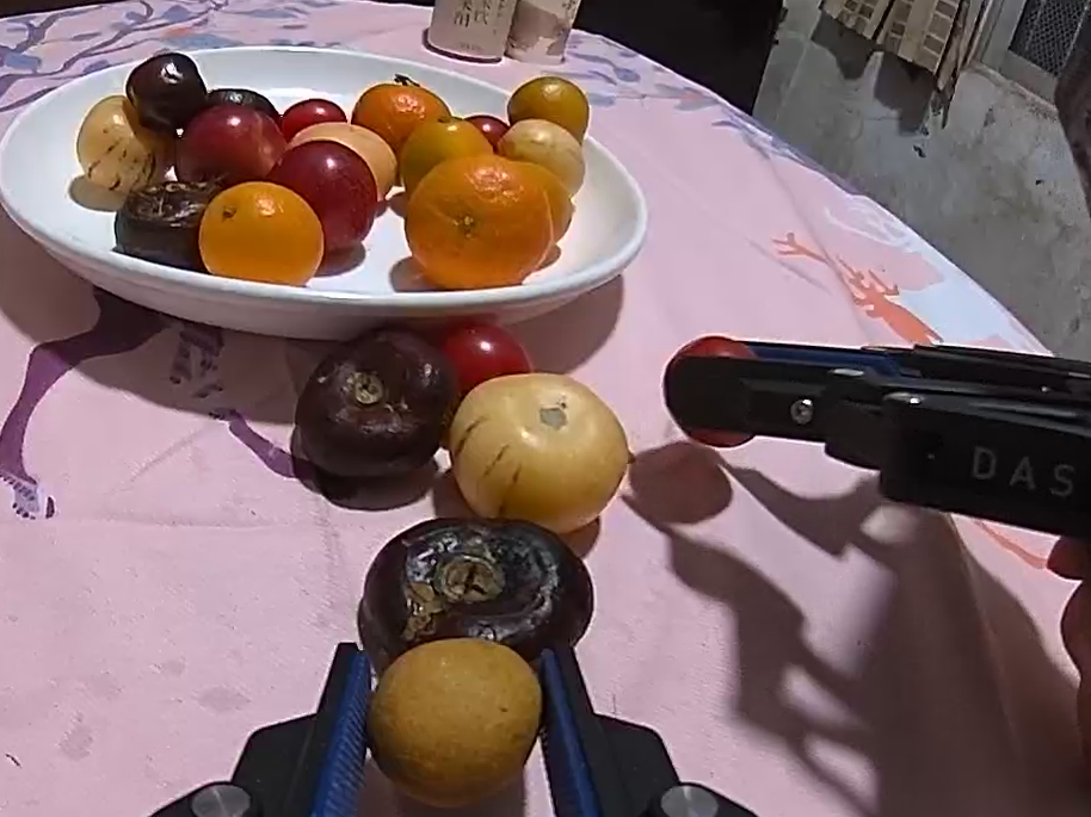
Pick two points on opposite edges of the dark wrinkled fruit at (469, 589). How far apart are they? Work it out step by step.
Actual span ~ 4.6 cm
Endpoints: (364, 589), (591, 589)
Apparent span = 591 - 364 = 227 px
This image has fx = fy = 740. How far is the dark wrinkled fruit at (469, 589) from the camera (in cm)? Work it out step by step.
Distance from the camera = focal length * actual span / apparent span = 740 * 4.6 / 227 = 15.0 cm
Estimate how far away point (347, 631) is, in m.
0.153
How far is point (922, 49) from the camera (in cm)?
105.8
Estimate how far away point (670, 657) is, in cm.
16.4
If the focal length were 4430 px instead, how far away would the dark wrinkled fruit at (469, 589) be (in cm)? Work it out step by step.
Distance from the camera = focal length * actual span / apparent span = 4430 * 4.6 / 227 = 89.8 cm
